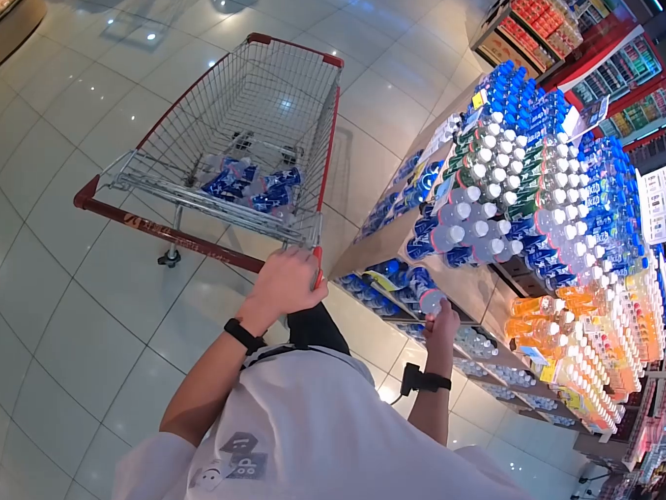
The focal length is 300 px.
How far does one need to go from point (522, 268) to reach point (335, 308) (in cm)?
106.0

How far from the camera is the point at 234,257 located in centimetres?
52.0

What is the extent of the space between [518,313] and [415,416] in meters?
0.665

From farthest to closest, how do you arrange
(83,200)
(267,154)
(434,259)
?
(267,154) → (434,259) → (83,200)

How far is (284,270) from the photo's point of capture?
19.46 inches

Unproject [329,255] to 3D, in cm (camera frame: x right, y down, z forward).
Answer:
(-1.7, 2.8, 161.0)

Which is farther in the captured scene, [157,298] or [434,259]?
[157,298]

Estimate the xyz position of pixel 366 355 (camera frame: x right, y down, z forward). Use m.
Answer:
(0.195, 0.588, 1.625)

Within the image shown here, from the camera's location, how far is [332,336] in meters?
0.819

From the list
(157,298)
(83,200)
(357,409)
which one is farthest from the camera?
(157,298)

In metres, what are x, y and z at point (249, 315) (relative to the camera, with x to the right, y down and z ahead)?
(-0.132, 0.104, 0.458)

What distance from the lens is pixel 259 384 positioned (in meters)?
0.388

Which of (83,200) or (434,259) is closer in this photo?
(83,200)

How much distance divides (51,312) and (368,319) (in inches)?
69.39

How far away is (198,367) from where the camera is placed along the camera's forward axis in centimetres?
41.0

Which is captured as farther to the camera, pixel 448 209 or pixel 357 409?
pixel 448 209

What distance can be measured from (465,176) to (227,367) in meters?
0.800

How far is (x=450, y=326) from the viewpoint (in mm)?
599

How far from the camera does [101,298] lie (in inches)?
46.28

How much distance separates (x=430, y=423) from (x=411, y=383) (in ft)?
0.318

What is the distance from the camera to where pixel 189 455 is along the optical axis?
0.276 m

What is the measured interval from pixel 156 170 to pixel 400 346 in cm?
144.8

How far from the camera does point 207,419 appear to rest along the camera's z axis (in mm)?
368
